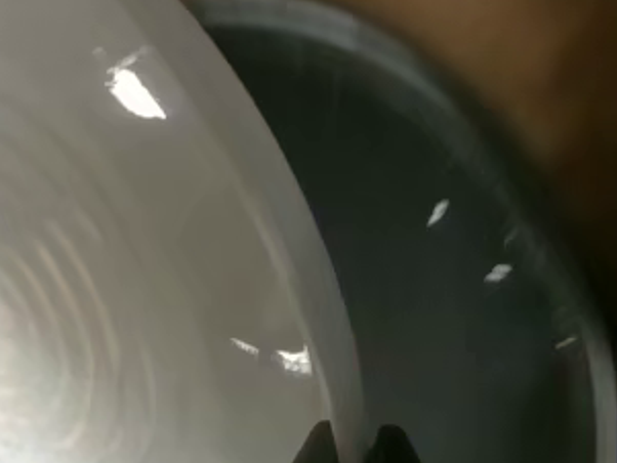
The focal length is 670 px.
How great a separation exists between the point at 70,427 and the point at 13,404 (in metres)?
0.015

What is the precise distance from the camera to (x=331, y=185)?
11.27 inches

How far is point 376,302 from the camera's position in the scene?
28.0 cm

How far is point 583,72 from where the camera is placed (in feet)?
0.836

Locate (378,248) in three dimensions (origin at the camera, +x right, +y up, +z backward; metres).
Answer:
(0.030, -0.007, -0.279)

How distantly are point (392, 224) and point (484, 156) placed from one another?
0.154ft

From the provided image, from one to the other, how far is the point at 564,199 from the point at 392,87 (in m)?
0.084

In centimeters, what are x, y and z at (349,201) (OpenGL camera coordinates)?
(1.8, 1.3, -28.3)

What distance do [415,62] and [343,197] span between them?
0.064m

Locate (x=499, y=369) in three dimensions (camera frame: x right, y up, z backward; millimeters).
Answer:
(76, -55, -263)

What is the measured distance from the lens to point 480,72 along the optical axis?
0.877 feet

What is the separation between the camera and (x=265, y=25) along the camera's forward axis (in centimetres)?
29.2

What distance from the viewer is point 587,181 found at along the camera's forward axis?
9.91 inches

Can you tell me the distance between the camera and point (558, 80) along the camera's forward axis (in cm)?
25.7

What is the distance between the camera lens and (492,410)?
0.866 ft

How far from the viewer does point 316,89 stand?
0.943ft

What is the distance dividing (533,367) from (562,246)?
0.161 feet

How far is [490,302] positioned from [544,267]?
0.025m
